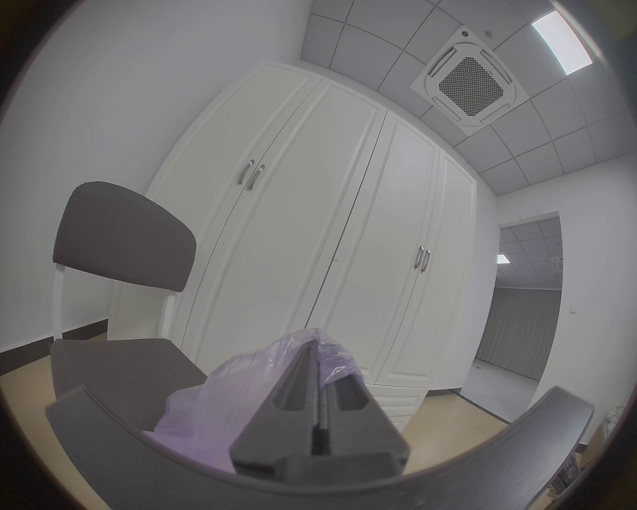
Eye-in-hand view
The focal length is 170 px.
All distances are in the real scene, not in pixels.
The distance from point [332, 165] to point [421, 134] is 25.6 inches.
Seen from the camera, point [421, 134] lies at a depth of 30.5 inches.
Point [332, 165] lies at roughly 25.4 inches from the camera.
